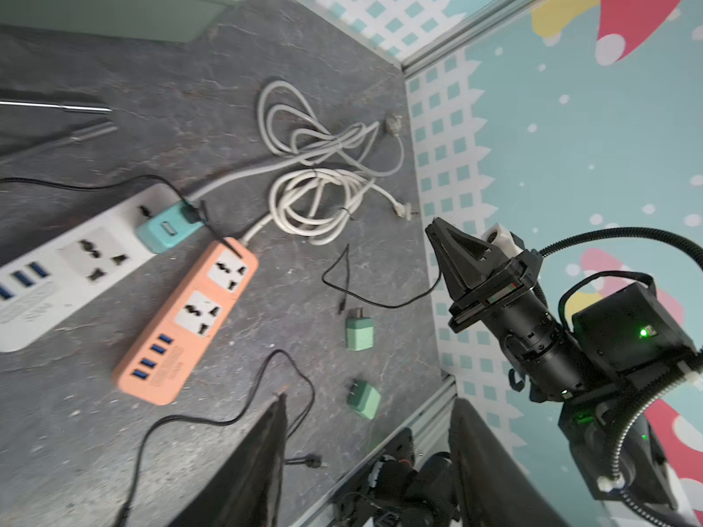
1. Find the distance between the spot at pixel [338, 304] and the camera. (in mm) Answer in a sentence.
The depth is 477 millimeters.
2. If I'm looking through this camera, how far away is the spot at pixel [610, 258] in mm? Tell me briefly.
Around 492 millimeters.
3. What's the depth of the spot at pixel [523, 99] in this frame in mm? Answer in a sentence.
It's roughly 567 millimeters from the lens.
